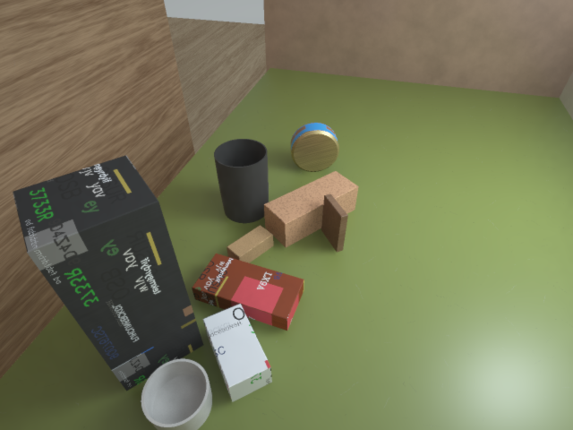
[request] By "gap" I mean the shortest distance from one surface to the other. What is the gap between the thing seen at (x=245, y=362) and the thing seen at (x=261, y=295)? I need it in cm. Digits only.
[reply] 0.5
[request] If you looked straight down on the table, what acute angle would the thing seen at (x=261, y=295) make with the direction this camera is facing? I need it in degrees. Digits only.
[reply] 69
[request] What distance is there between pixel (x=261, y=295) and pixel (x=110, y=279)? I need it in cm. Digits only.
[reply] 19.1
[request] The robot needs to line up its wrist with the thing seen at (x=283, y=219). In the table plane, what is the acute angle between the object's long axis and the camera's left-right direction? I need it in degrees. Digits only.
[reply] 37
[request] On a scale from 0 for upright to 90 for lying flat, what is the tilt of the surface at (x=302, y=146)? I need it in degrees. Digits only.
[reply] 1
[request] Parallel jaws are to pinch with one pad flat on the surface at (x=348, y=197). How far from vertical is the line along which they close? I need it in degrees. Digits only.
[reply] 89
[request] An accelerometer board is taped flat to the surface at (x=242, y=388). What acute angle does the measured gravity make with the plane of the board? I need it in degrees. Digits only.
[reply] 0
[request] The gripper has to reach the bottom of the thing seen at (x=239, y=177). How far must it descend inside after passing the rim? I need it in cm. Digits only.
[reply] 10.1
